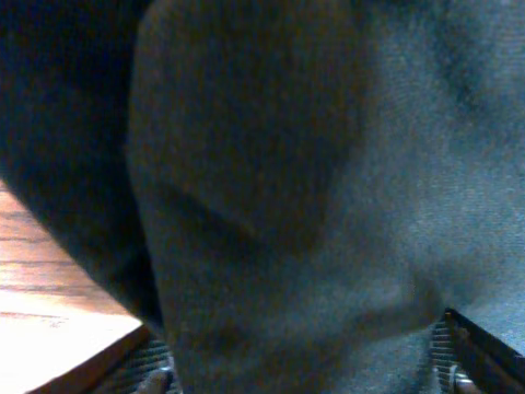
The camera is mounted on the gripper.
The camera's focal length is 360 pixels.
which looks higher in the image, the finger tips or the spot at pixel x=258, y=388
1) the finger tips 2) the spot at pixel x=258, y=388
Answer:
1) the finger tips
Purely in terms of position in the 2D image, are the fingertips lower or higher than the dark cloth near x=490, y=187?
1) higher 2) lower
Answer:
2) lower
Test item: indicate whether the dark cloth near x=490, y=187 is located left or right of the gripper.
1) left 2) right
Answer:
2) right
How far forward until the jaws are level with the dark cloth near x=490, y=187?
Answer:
0.6 cm
